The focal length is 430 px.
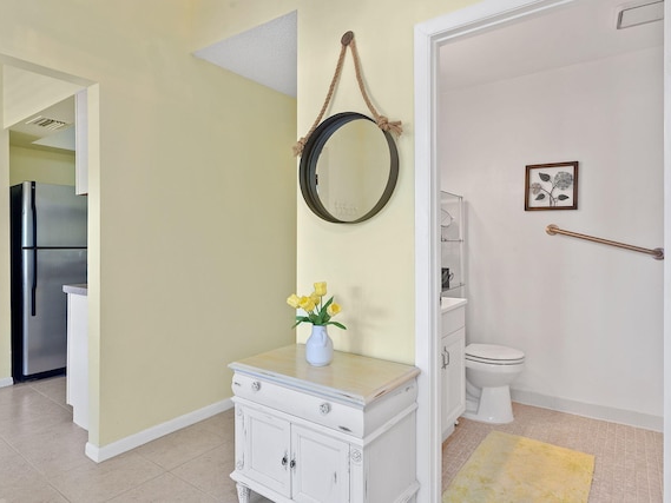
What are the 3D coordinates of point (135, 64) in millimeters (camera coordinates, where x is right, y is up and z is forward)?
(-1171, 1095, 2505)

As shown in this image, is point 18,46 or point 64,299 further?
point 64,299

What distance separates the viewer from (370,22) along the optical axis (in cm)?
191

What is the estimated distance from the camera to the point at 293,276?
3.57m

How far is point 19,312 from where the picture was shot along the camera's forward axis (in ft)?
12.2

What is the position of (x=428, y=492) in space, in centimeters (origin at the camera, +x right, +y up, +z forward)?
(38, -99, 176)

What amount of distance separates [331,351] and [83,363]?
1.83 meters

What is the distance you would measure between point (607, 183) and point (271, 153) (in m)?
2.37

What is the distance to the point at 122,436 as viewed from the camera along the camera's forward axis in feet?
8.03

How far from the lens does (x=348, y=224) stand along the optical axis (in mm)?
1985

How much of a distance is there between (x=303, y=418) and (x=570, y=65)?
2.89 metres

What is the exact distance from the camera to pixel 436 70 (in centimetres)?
179

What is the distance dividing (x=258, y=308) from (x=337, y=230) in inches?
59.7

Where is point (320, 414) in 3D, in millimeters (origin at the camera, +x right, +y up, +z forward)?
(-56, -600, 1584)

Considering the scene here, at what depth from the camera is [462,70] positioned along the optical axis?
307 centimetres

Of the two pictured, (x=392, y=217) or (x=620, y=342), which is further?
(x=620, y=342)

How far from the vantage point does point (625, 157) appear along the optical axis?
2785 mm

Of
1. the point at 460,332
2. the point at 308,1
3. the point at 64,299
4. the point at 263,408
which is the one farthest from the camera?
the point at 64,299

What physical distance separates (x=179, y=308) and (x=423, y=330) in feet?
5.58

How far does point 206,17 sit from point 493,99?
2.12m

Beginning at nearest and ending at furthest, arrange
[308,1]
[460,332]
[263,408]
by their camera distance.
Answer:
[263,408] < [308,1] < [460,332]

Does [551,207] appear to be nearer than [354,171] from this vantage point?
No

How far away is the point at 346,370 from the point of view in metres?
1.73
